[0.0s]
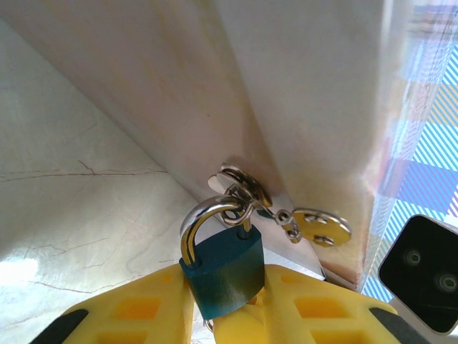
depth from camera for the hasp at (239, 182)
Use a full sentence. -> The camera is separated from the hasp at (239, 182) by 7.2 cm.
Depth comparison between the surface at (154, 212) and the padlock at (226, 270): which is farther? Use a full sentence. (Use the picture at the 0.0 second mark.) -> Of the surface at (154, 212) and the padlock at (226, 270), the more remote from the camera is the surface at (154, 212).
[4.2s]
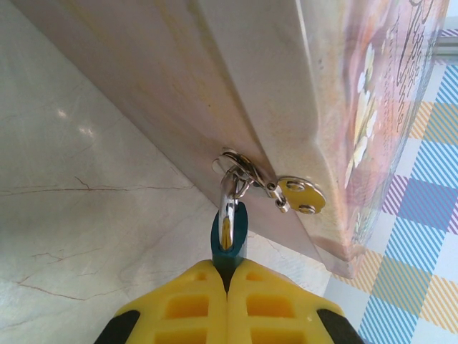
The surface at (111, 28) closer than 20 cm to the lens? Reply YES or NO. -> YES.
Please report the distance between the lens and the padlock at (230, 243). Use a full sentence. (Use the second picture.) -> The estimated depth of the padlock at (230, 243) from the camera is 8.4 cm.
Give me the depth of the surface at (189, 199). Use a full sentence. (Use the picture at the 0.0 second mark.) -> The surface at (189, 199) appears at a camera distance of 14.6 cm.
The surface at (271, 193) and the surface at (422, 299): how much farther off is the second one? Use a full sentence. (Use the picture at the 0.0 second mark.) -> Taking the surface at (271, 193) as the reference, the surface at (422, 299) is farther away by 5.5 cm.
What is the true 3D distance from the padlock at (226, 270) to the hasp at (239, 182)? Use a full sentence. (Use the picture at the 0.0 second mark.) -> The direct distance between the padlock at (226, 270) and the hasp at (239, 182) works out to 2.6 cm.
